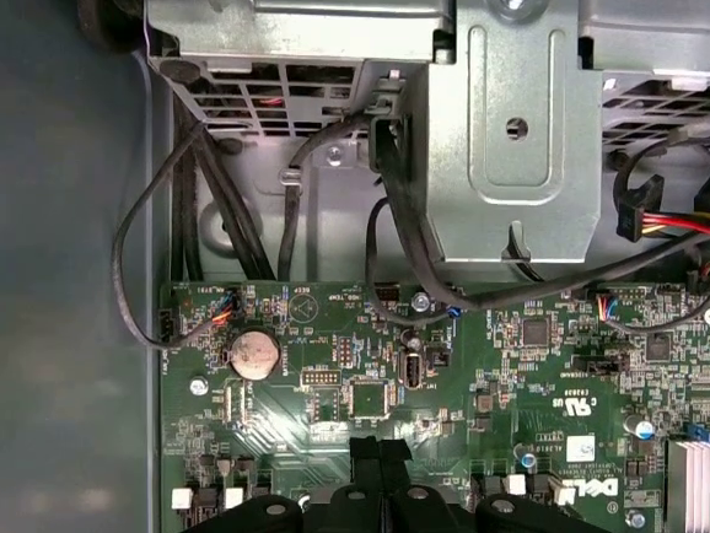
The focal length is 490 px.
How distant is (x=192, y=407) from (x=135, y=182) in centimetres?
9.5

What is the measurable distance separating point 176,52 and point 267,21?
26 millimetres

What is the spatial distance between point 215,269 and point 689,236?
0.663ft

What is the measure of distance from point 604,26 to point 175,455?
0.218m

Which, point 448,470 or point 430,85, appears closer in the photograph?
point 430,85

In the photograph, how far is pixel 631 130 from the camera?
197mm

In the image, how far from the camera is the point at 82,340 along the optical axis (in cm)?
14.4

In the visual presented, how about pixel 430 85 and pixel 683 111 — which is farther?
pixel 683 111

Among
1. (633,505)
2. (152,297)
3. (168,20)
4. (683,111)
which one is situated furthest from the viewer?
(633,505)

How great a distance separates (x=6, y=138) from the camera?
0.109 m

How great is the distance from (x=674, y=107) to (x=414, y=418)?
6.10 inches

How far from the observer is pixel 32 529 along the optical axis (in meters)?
0.117

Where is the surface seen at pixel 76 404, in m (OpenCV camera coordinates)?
(-0.081, 0.040, 0.140)

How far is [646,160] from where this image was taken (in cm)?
23.5

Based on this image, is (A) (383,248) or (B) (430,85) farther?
(A) (383,248)

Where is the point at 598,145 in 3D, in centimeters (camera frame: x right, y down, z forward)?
(6.6, -3.3, 13.1)

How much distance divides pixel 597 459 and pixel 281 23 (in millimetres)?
220

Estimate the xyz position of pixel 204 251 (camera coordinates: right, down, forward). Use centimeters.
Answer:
(-6.8, -0.7, 22.0)

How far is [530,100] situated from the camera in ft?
0.425

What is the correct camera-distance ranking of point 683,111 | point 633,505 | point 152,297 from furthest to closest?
point 633,505, point 152,297, point 683,111

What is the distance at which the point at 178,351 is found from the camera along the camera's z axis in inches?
8.05

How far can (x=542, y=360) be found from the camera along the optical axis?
216 mm

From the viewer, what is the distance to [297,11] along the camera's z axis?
0.126m
